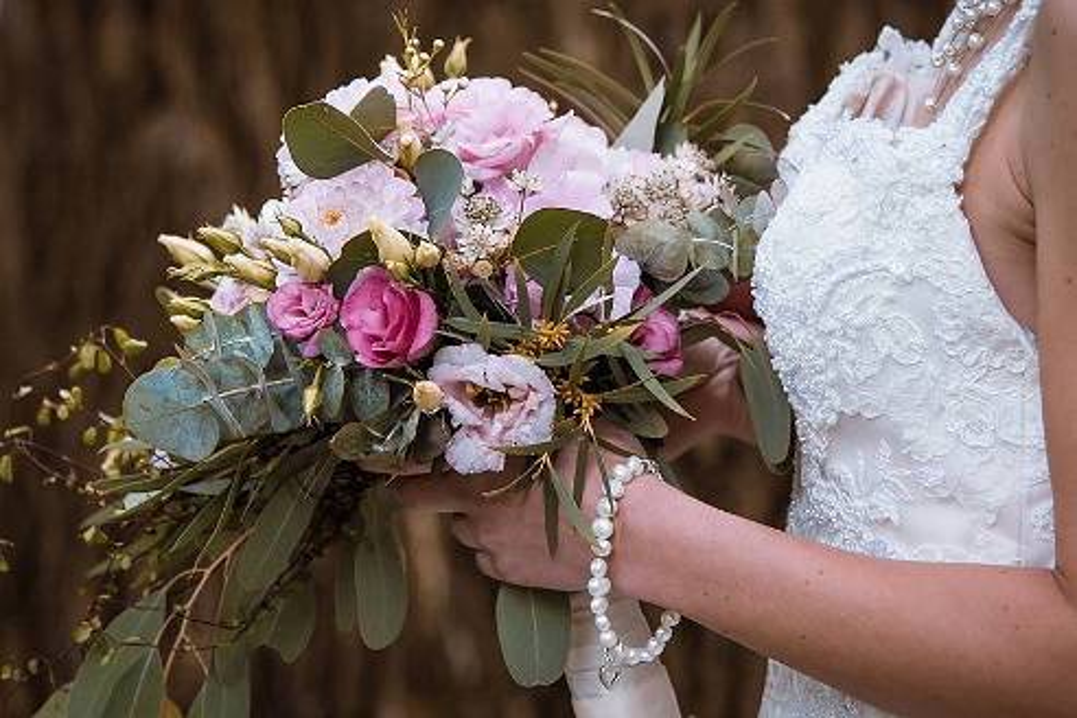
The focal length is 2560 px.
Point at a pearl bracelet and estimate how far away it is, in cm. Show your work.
Pixel: (603, 583)
Edge pixels: (611, 686), (614, 467)
Apparent size = √((614 − 611)² + (686 − 467)²) = 219 px
Real size ≈ 9.5 cm
Distance = focal length × real size ÷ apparent size = 2560 × 9.5 ÷ 219 = 111.1 cm
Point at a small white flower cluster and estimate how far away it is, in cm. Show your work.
Pixel: (670, 189)
Edge pixels: (611, 200), (725, 178)
Apparent size = √((725 − 611)² + (200 − 178)²) = 116 px
Real size ≈ 5.3 cm
Distance = focal length × real size ÷ apparent size = 2560 × 5.3 ÷ 116 = 117.0 cm
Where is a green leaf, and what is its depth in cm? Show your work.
Pixel: (379, 572)
Edge pixels: (379, 487), (381, 649)
Apparent size = √((381 − 379)² + (649 − 487)²) = 162 px
Real size ≈ 7.4 cm
Distance = focal length × real size ÷ apparent size = 2560 × 7.4 ÷ 162 = 116.9 cm
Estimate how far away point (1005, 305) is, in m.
1.063
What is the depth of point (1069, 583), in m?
0.993
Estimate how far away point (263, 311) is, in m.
1.092
